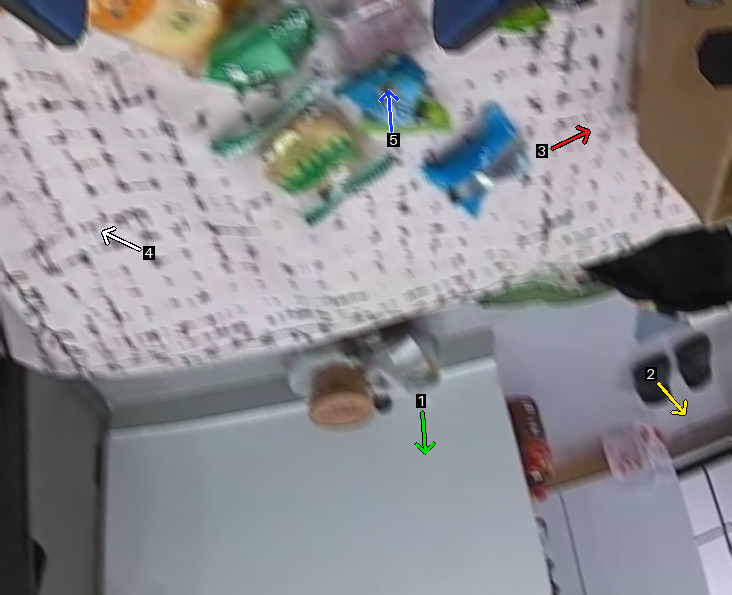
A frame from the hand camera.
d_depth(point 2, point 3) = 7 feet.
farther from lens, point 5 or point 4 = Point 4.
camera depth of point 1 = 5 feet.
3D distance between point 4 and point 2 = 8 feet.
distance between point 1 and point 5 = 4 feet.
